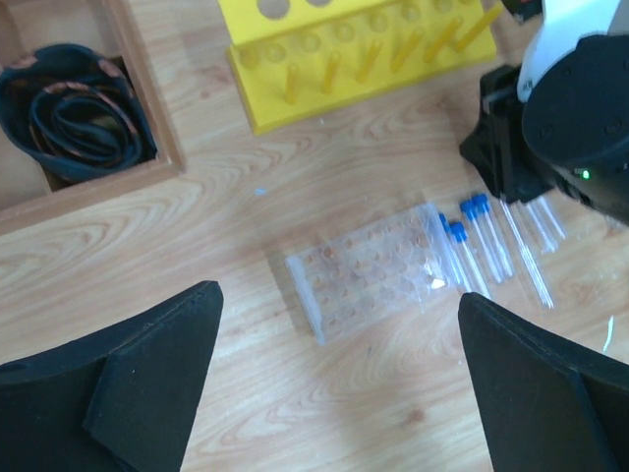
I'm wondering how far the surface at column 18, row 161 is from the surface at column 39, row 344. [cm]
15.0 centimeters.
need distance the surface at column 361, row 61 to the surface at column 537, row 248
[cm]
23.8 centimeters.
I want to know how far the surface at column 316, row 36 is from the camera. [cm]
36.5 centimeters.
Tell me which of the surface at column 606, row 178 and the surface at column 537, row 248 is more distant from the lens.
The surface at column 537, row 248.
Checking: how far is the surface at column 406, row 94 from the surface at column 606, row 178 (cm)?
24.2 centimeters.
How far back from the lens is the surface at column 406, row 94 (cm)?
38.4 centimeters.
